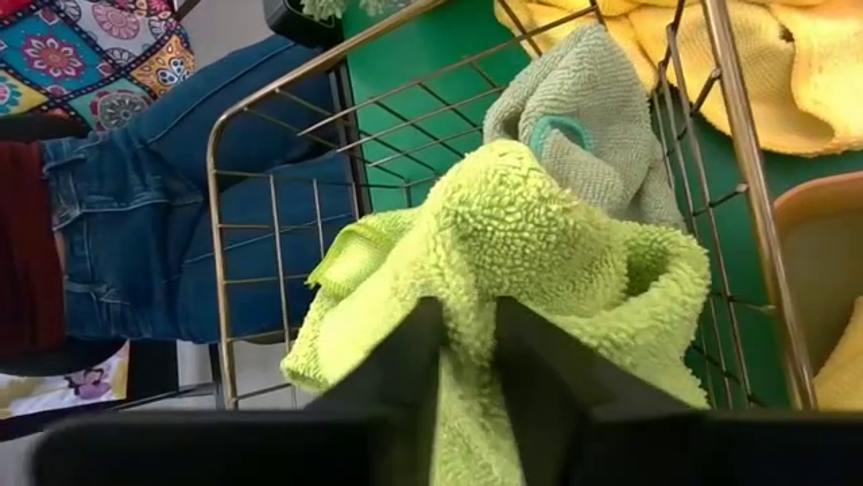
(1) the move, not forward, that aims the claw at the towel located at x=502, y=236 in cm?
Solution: Correction is 0.6 centimeters to the right and 2.3 centimeters up.
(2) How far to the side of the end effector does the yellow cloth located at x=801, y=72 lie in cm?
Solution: 13.1 centimeters to the right, roughly.
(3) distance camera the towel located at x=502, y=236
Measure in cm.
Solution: I'd say 9.7 centimeters.
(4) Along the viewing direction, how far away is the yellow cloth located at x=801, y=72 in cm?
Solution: Its depth is about 16.4 centimeters.
